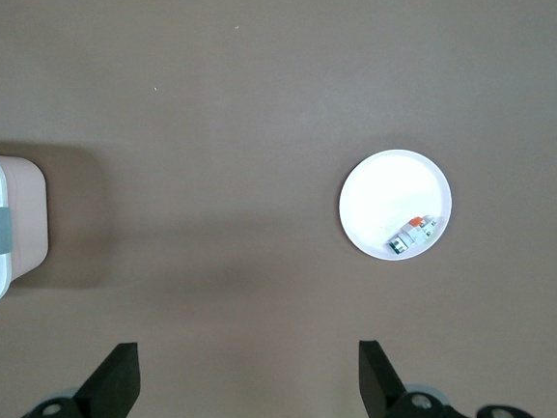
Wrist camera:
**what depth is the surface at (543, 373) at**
Roughly 67.3 centimeters.

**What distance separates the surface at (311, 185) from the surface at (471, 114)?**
The distance is about 28.7 centimeters.

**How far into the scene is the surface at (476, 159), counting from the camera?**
About 62.5 centimeters.

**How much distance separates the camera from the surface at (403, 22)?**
About 59.9 centimeters.

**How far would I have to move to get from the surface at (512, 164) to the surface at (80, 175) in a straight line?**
73.4 centimeters or so.

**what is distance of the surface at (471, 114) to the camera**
I'd estimate 61.5 centimeters.

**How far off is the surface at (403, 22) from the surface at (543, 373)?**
Estimated: 66.2 centimeters.

